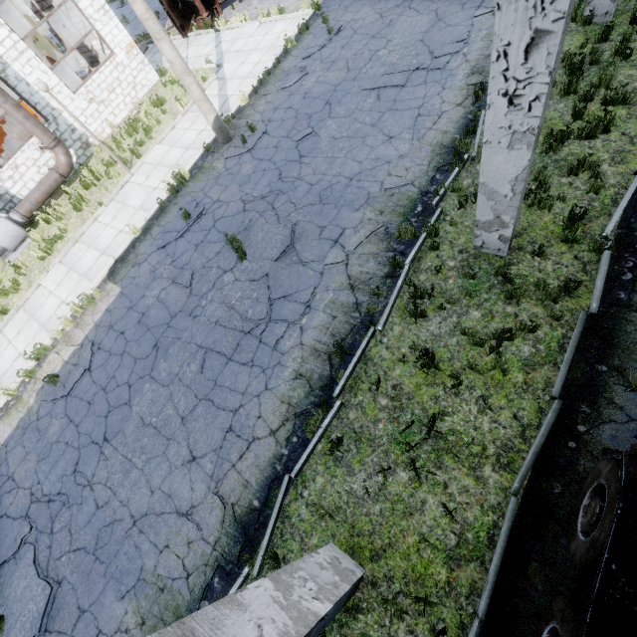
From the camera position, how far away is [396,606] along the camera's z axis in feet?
14.1

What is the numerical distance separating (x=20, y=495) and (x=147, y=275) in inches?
241

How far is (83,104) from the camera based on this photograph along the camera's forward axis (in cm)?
1444

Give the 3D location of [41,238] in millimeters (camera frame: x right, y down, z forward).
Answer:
(-11294, -3264, 12977)

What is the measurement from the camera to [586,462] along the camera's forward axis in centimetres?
428

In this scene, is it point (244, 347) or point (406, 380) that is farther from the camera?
point (244, 347)

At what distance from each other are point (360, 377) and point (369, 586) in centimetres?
301

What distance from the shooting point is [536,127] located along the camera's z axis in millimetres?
3777

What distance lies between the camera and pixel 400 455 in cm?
509

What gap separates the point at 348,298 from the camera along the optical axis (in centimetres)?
671

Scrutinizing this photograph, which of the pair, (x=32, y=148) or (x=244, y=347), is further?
(x=32, y=148)

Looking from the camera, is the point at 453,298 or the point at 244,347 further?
the point at 244,347

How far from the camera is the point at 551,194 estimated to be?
5723 millimetres

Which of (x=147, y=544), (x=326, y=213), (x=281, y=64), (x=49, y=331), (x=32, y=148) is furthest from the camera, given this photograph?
(x=32, y=148)

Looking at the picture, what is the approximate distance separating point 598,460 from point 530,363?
146 centimetres

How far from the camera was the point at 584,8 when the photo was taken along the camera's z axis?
759cm

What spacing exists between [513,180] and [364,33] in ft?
34.8

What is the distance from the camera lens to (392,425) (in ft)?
17.5

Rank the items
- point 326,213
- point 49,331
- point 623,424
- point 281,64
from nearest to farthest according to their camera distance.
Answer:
point 623,424 → point 326,213 → point 49,331 → point 281,64

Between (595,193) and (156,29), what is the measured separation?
11095 mm

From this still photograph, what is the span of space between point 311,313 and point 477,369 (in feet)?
11.1

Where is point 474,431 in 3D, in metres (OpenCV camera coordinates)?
(2.39, 1.73, 4.88)

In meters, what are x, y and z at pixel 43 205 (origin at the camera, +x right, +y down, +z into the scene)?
(-12.52, -5.14, 14.49)
